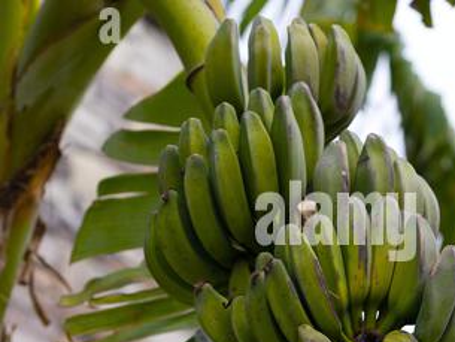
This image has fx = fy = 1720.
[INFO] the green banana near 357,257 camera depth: 1.79 m
